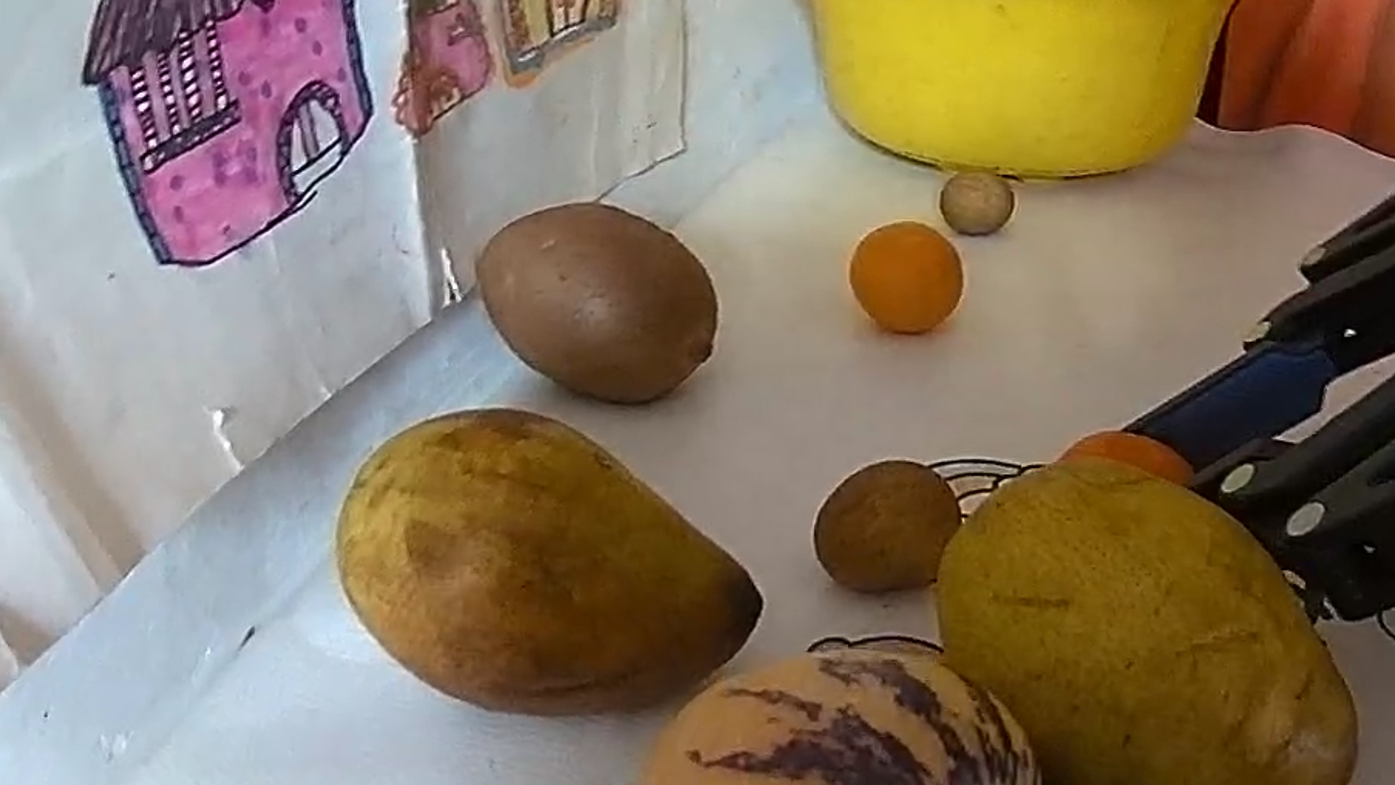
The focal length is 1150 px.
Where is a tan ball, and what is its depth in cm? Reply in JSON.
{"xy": [975, 201], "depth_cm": 41.1}
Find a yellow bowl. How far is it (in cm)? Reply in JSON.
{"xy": [1011, 62], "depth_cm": 41.3}
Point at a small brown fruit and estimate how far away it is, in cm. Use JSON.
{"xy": [887, 526], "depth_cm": 22.7}
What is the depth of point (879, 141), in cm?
47.3
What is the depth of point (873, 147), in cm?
50.1
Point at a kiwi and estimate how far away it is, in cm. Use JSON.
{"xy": [601, 302], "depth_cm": 28.1}
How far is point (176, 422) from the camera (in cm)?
18.1
